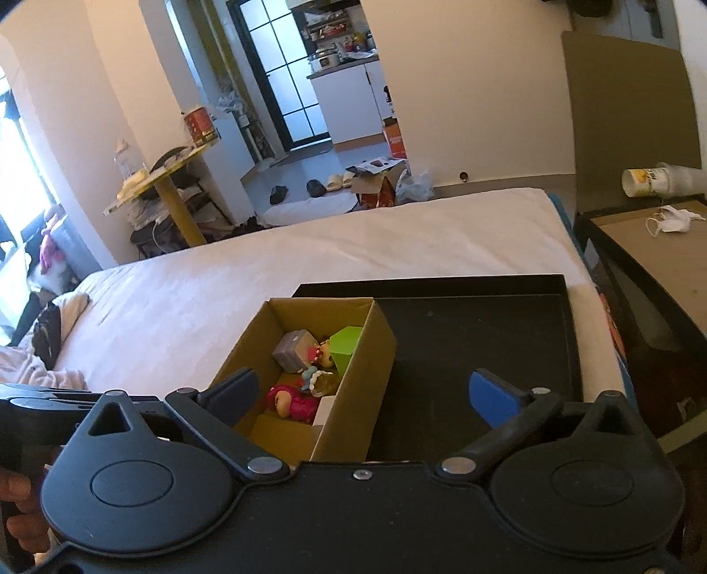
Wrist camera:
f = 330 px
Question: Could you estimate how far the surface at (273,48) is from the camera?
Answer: 2.560 m.

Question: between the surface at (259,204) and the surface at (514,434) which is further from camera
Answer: The surface at (259,204).

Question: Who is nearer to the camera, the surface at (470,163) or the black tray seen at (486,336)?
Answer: The black tray seen at (486,336).

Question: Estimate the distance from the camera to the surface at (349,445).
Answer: 0.279 m.

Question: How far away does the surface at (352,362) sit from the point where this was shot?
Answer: 0.303 m.

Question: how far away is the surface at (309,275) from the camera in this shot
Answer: 0.622 m.

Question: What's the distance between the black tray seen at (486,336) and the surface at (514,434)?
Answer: 0.353 m.

